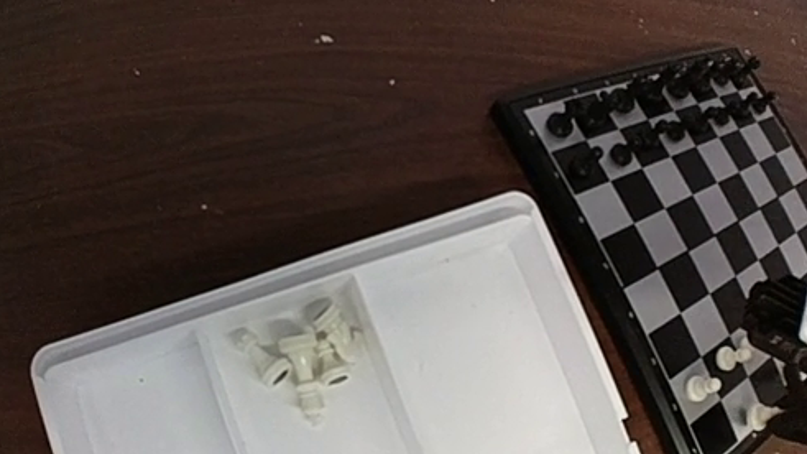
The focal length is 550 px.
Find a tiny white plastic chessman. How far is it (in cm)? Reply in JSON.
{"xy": [273, 367], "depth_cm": 27.0}
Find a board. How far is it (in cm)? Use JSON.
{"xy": [715, 208], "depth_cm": 35.8}
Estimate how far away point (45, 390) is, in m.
0.209
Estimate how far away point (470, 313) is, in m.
0.306
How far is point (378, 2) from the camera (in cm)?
36.6
